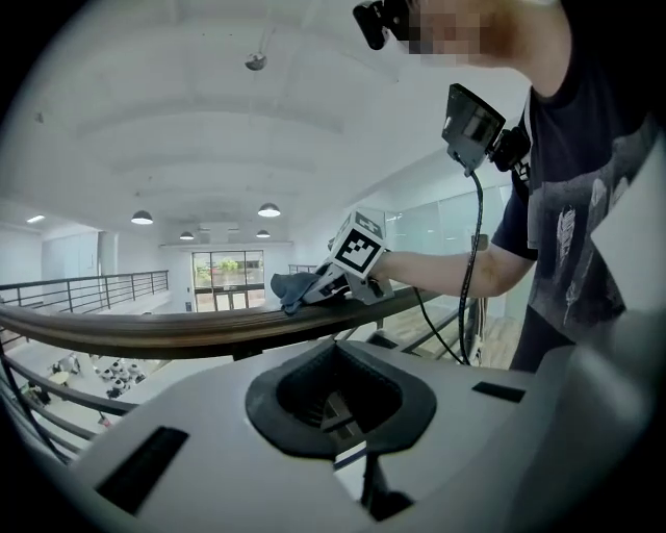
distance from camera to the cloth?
about 0.31 m

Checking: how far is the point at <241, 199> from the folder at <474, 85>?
no folder visible

